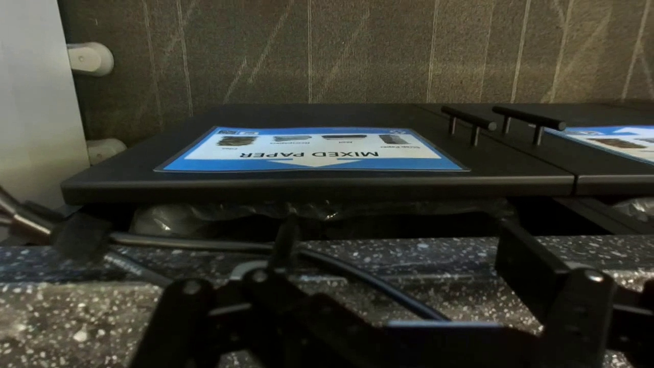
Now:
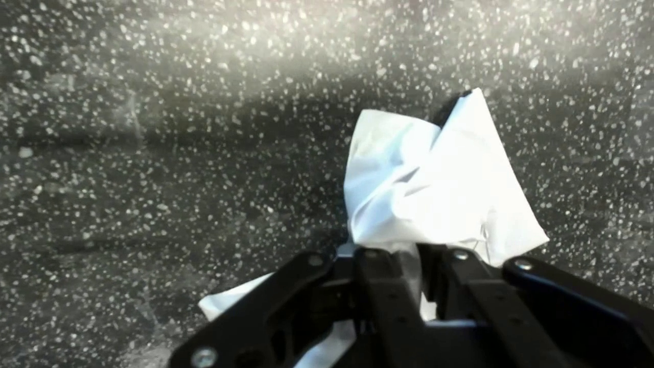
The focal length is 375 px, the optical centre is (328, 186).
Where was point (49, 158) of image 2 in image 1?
out of view
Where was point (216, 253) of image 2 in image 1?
out of view
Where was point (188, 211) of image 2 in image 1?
out of view
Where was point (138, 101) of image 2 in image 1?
out of view
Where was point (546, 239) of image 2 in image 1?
out of view
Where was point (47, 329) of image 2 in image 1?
out of view
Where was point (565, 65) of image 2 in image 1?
out of view
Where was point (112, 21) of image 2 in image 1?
out of view
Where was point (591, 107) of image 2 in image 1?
out of view
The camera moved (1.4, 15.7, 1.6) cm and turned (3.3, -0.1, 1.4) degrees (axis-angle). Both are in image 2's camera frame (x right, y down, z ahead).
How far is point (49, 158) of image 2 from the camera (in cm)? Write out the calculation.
In image 1: out of view, so can't triangulate
Depth ≈ 15.6 cm
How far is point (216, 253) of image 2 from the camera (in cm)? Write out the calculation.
In image 1: out of view, so can't triangulate
Depth ≈ 17.1 cm
